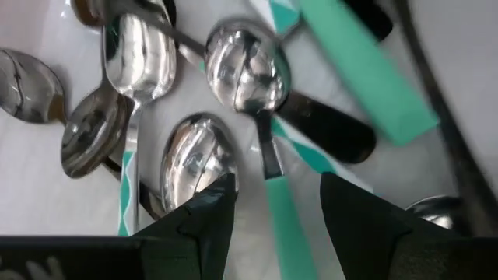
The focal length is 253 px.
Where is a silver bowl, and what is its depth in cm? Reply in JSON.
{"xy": [198, 159], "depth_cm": 11.9}
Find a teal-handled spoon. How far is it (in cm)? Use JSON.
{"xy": [284, 214], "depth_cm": 10.9}
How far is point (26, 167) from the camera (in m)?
0.16
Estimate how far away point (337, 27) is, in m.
0.10
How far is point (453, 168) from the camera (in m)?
0.10
